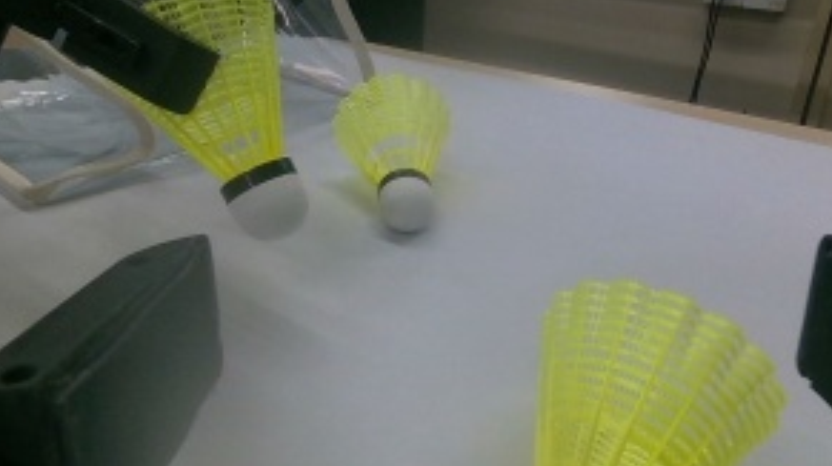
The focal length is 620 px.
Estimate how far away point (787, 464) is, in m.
0.18
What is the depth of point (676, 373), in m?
0.14
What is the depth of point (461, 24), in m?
1.73
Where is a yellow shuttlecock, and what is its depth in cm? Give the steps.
Position in the image: (230, 132)
Edge pixels: (159, 124), (277, 104)
Size in the image = sqrt((277 - 159)^2 + (124 - 104)^2) = 120 px
Real size ≈ 3.9 cm
Distance from the camera = focal length * real size / size in the image = 620 * 3.9 / 120 = 20.1 cm
